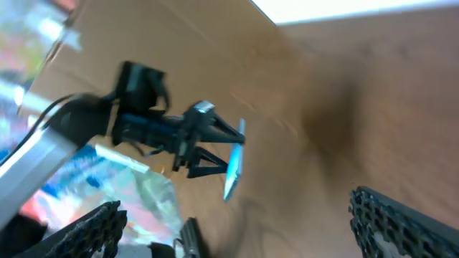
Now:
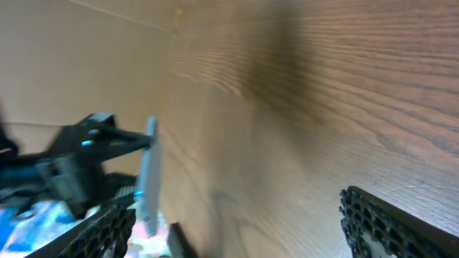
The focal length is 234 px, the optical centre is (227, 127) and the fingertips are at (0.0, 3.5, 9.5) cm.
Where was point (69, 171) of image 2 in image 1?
[196, 139]
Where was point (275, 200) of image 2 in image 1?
[303, 218]
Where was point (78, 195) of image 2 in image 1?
[189, 156]
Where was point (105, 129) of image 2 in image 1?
[219, 120]
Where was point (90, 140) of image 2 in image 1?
[212, 125]
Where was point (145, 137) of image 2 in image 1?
[241, 136]
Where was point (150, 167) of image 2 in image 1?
[243, 158]
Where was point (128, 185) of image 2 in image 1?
[208, 159]
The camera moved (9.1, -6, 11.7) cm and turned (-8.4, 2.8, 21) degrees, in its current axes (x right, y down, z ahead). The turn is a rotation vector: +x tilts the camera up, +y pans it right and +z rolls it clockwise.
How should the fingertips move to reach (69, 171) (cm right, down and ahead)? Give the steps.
In image 1: (196, 139)
Lens distortion: small
Without the rotation = (196, 139) rotated by (8.4, -2.8, -21) degrees = (185, 118)
Disparity in x = 185 - 69 = 116 px
Pixels from centre = 185 - 227 = -42 px
Depth = (focal length * move right - pixels from centre * move ahead) / disparity = (234 * 9.1 - (-42) * 11.7) / 116 = (2129.4 - (-491.4)) / 116 = 2620.8 / 116 = 22.6 cm
Right of the camera ~ -15.5 cm
Down from the camera ~ 4.3 cm
From the fingertips = (right, down, depth) - fingertips = (-15.5, 4.3, 22.6) - (0.0, 3.5, 9.5) = (-15.5, 0.8, 13.1) cm
Between the fingers? no
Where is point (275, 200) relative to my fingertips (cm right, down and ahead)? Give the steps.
In image 1: (303, 218)
Lens distortion: small
Without the rotation = (303, 218) rotated by (8.4, -2.8, -21) degrees = (308, 151)
Disparity in y = 151 - 200 = -49 px
Pixels from centre = 151 - 127 = 24 px
Depth = (focal length * move down - pixels from centre * move ahead) / disparity = (234 * (-6) - 24 * 11.7) / (-49) = (-1404 - 280.8) / (-49) = -1684.8 / (-49) = 34.4 cm
Right of the camera = (x - centre x) * depth / focal length = (275 - 227) * 34.4 / 234 = 7.1 cm
Down from the camera = (y - centre y) * depth / focal length = (200 - 127) * 34.4 / 234 = 10.7 cm
From the fingertips = (right, down, depth) - fingertips = (7.1, 10.7, 34.4) - (0.0, 3.5, 9.5) = (7.1, 7.2, 24.9) cm
Between the fingers? no
